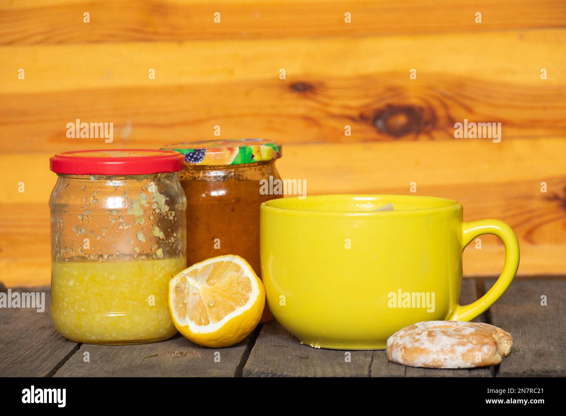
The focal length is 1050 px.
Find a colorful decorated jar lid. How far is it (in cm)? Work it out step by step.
Pixel: (227, 151)
Edges: (162, 149), (281, 151)
Apparent size = √((281 − 162)² + (151 − 149)²) = 119 px
True size ≈ 8.1 cm
Depth = focal length × true size ÷ apparent size = 1050 × 8.1 ÷ 119 = 71.5 cm
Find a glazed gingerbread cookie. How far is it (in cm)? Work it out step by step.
Pixel: (448, 344)
Edges: (387, 346), (511, 343)
Apparent size = √((511 − 387)² + (346 − 343)²) = 124 px
True size ≈ 7.4 cm
Depth = focal length × true size ÷ apparent size = 1050 × 7.4 ÷ 124 = 62.7 cm
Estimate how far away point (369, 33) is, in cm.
88.8
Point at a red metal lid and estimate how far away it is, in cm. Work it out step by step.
Pixel: (117, 161)
Edges: (49, 162), (184, 161)
Apparent size = √((184 − 49)² + (162 − 161)²) = 135 px
True size ≈ 8.6 cm
Depth = focal length × true size ÷ apparent size = 1050 × 8.6 ÷ 135 = 66.9 cm
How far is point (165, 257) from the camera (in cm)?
69.1
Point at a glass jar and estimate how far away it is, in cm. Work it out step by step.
Pixel: (115, 243)
Edges: (109, 343), (122, 150)
Apparent size = √((122 − 109)² + (343 − 150)²) = 193 px
True size ≈ 12.6 cm
Depth = focal length × true size ÷ apparent size = 1050 × 12.6 ÷ 193 = 68.5 cm
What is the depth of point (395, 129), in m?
0.896
